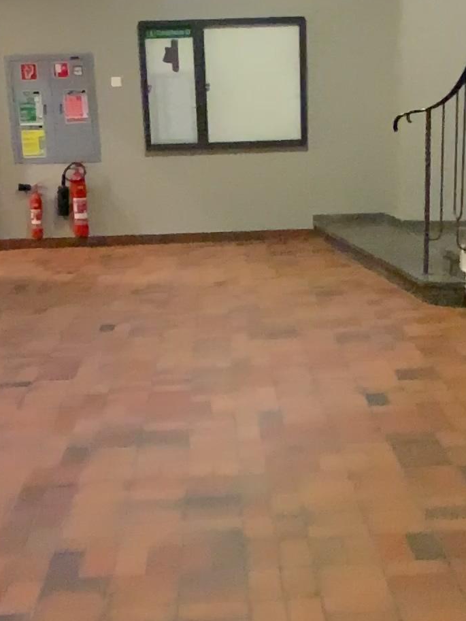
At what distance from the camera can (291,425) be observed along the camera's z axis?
4.61 meters

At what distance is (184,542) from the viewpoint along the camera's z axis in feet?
11.3

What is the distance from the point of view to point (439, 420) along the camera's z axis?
15.0 ft

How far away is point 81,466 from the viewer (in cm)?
420

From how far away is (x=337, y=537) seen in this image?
343cm

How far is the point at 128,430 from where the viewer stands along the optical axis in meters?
4.63

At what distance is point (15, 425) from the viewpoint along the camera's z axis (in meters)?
4.76
